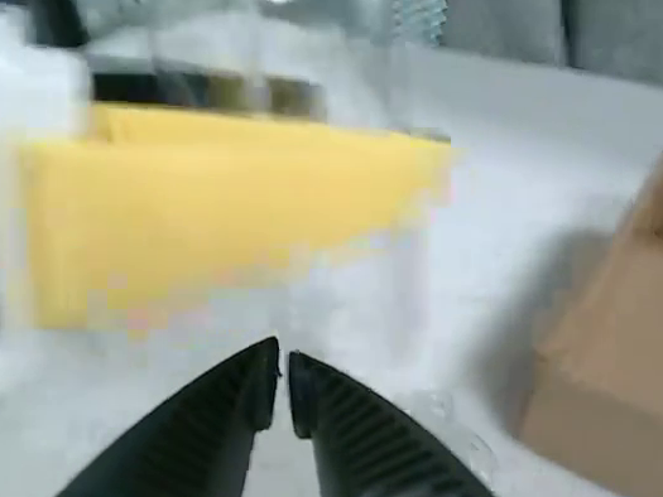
farthest of the point at (48, 236) and the point at (471, 104):
the point at (471, 104)
viewer distance to the point at (137, 360):
28 cm
depth reading for the point at (656, 1):
45 cm
camera-to-point at (114, 225) distance:
8 cm
the point at (317, 236) to the point at (137, 360) straight line:
20 cm
distance between the point at (656, 1) and the point at (114, 225):
50 cm
